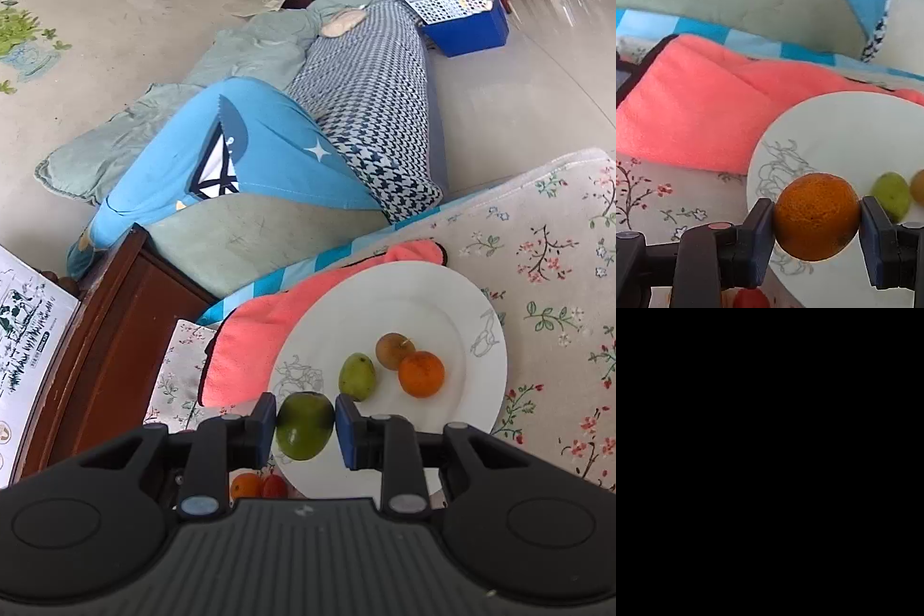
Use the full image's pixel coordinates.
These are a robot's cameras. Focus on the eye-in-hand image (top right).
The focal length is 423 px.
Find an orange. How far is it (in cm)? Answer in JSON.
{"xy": [817, 217], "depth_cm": 12.6}
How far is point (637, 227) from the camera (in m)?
0.235
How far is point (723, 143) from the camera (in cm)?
28.4
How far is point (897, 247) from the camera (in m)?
0.100
